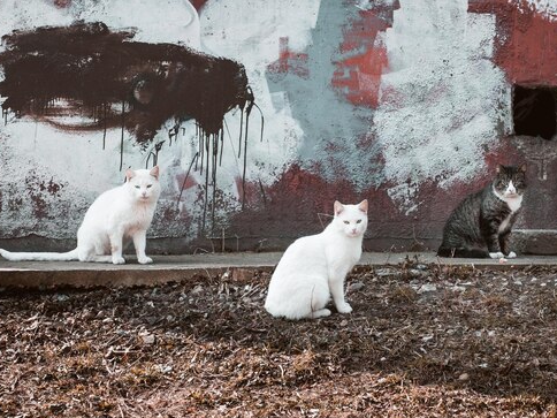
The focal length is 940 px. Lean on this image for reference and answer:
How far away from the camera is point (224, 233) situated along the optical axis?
8.32 meters

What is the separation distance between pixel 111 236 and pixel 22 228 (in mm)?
1471

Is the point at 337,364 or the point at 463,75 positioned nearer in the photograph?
the point at 337,364

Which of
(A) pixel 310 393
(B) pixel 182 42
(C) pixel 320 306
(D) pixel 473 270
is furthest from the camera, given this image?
(B) pixel 182 42

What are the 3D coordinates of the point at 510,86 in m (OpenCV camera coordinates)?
(2.11, -1.11, 8.52)

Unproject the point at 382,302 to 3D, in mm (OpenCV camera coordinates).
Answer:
(691, 618, 6205)

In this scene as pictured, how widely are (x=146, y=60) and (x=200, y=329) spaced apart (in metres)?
3.40

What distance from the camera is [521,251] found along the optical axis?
26.8 feet

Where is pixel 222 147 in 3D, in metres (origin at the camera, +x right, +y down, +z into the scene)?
(-0.50, -0.54, 8.33)

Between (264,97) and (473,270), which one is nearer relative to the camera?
(473,270)

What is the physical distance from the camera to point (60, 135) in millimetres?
8225

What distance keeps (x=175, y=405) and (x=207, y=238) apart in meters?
3.72

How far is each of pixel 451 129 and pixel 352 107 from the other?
0.93 m

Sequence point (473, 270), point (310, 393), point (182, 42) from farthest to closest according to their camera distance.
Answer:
point (182, 42)
point (473, 270)
point (310, 393)

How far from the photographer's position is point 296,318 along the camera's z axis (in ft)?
18.8

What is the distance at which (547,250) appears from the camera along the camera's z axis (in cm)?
812

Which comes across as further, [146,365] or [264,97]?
[264,97]

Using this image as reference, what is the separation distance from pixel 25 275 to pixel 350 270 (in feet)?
7.29

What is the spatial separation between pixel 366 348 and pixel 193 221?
3.34 meters

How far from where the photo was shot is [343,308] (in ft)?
19.4

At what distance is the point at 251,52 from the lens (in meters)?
8.36

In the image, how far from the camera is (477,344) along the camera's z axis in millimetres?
5300

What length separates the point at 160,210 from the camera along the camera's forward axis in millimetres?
8262
